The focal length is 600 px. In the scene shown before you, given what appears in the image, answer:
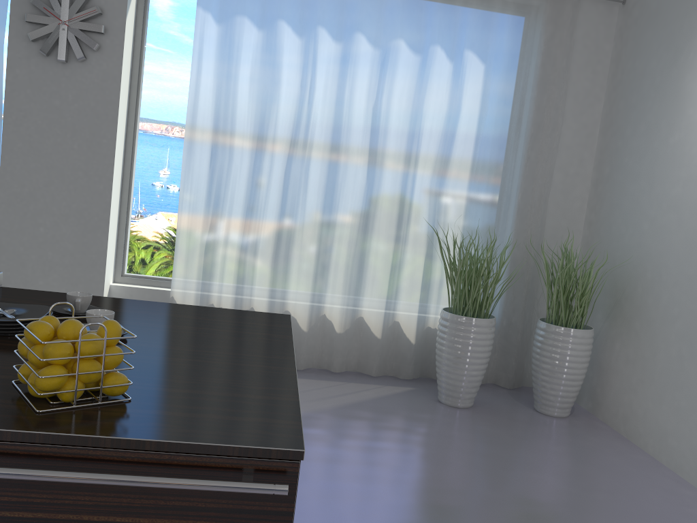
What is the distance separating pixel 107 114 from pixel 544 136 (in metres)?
3.20

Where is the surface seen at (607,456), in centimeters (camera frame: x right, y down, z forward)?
(156, 117, 363)

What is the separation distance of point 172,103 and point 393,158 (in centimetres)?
170

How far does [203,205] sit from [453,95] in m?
2.02

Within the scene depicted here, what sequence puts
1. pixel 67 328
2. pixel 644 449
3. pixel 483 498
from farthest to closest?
1. pixel 644 449
2. pixel 483 498
3. pixel 67 328

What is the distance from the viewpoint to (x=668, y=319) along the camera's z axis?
370cm

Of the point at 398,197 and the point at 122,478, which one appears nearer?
the point at 122,478

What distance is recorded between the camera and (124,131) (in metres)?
4.40

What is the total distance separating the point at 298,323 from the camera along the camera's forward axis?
4.58 metres

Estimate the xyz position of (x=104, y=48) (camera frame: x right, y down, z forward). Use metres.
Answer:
(-1.67, -1.46, 4.14)

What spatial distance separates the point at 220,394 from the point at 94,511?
362 mm

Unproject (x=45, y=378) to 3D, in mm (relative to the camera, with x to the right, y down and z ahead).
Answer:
(-588, 227, 1173)

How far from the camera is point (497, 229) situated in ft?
15.3

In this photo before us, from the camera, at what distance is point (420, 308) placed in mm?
4637

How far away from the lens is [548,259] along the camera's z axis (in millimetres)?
4844

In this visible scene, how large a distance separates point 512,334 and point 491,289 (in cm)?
74

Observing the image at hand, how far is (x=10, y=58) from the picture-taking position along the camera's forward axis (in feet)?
13.4

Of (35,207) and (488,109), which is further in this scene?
(488,109)

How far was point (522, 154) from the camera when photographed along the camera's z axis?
4666mm

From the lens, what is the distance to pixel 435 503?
9.13ft

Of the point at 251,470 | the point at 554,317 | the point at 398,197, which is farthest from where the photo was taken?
the point at 398,197

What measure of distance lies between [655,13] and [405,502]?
3.67 m

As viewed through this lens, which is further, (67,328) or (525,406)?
(525,406)
